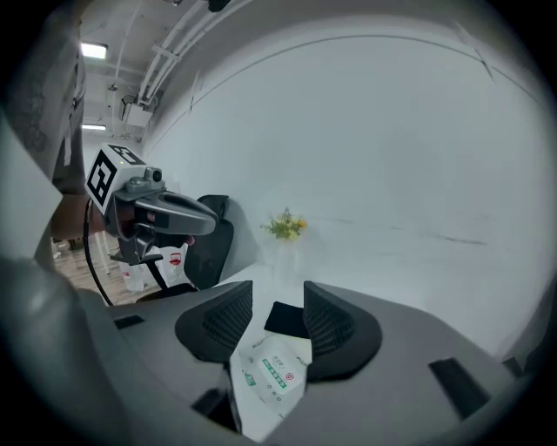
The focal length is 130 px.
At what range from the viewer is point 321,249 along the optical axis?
0.564m

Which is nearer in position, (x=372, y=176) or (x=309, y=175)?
(x=372, y=176)

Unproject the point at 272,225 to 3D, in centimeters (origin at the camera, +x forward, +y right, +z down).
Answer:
(50.3, -2.9, 2.0)

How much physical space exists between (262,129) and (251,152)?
0.455 ft

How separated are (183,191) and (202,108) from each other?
803mm

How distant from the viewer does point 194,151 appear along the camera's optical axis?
0.954 m

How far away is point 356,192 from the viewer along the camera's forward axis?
1.530ft

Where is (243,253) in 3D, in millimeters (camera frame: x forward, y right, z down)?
(801, -235, 209)

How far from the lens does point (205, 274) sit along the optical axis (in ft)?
2.276

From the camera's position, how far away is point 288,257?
0.536 m

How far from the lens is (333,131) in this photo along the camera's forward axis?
1.525ft

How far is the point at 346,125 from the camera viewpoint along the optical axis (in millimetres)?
435

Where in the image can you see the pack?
(271, 370)

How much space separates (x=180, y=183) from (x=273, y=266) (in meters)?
1.252

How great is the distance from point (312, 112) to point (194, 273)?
1.145 m

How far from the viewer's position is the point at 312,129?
0.504 metres
